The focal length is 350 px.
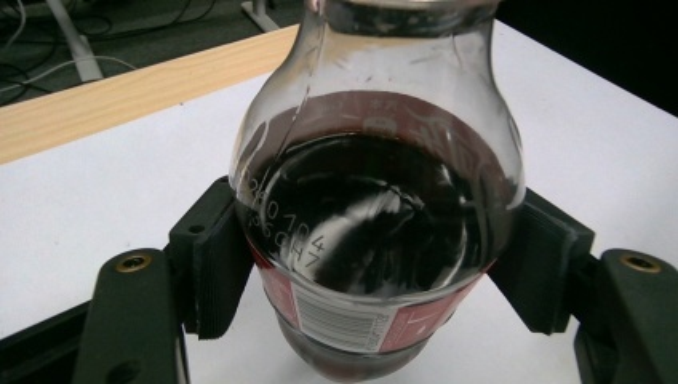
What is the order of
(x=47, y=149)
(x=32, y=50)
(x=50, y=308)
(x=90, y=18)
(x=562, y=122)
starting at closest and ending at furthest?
(x=50, y=308) → (x=47, y=149) → (x=562, y=122) → (x=32, y=50) → (x=90, y=18)

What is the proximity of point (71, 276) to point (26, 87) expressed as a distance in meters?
1.347

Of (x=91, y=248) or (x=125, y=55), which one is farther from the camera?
(x=125, y=55)

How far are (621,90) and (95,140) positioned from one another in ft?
1.646

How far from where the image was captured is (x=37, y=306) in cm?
18.7

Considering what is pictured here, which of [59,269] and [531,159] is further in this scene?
[531,159]

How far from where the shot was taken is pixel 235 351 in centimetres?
18.2

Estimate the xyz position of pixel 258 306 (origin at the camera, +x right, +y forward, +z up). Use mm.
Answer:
(-46, 197, -65)

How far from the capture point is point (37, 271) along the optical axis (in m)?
0.198

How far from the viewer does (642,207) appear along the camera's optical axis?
0.268 metres

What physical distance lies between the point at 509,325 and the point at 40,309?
262 mm

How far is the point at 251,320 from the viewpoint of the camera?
0.192 meters

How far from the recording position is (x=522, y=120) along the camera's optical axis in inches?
12.55

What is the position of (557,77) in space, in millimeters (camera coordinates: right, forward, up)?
(235, 371, 124)

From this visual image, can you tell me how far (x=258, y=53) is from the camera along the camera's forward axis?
14.57 inches

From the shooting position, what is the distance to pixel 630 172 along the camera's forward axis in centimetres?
29.1

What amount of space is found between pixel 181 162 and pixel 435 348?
211mm

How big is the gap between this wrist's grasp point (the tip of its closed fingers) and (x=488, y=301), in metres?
0.140

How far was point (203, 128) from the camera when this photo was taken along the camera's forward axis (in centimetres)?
27.7

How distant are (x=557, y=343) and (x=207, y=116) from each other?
292mm

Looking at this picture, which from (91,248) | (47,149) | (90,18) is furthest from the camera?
(90,18)

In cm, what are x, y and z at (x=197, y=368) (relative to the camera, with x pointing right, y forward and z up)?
(-7.2, 17.6, -9.0)

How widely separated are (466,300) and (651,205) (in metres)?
0.187

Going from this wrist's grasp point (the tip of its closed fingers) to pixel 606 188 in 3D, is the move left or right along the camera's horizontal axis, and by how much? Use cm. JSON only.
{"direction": "right", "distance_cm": 20.6}

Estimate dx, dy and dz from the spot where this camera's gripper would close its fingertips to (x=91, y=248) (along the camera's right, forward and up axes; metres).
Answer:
(-0.160, 0.095, -0.027)

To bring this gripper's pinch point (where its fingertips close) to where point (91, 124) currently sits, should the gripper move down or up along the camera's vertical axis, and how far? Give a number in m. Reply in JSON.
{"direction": "up", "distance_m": 0.066}

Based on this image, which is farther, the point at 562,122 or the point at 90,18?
the point at 90,18
